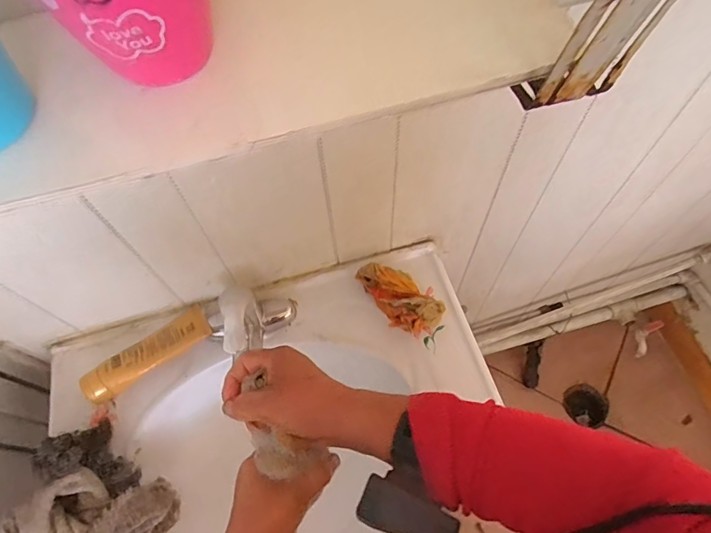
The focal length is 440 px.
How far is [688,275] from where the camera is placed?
3.976 ft

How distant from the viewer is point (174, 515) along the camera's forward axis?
593 millimetres

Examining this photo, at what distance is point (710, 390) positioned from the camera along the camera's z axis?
49.75 inches

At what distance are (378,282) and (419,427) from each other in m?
0.342

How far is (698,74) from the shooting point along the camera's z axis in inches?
21.46

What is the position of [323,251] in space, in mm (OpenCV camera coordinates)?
(-47, -21, 640)

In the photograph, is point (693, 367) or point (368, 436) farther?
point (693, 367)

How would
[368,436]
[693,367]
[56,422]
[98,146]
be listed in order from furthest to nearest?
[693,367] > [56,422] > [368,436] > [98,146]

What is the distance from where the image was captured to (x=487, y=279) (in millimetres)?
926

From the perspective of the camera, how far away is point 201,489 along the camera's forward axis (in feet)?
2.045

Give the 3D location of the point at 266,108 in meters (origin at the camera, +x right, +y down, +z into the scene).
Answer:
(-0.064, -0.112, 0.312)

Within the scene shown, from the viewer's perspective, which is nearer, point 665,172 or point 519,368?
point 665,172

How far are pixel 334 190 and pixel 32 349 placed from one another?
523mm

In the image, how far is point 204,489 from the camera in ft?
2.048

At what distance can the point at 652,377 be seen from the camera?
1392 mm

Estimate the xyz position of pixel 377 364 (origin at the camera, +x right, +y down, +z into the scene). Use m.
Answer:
(0.030, 0.138, 0.617)

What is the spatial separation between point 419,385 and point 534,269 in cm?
51.2

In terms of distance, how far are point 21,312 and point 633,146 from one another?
87.5cm

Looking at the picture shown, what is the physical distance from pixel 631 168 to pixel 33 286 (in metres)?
0.859

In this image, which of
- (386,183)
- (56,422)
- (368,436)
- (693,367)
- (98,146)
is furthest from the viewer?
(693,367)

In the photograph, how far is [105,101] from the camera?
0.276 metres

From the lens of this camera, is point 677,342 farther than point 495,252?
Yes

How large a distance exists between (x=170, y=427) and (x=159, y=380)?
0.068 meters
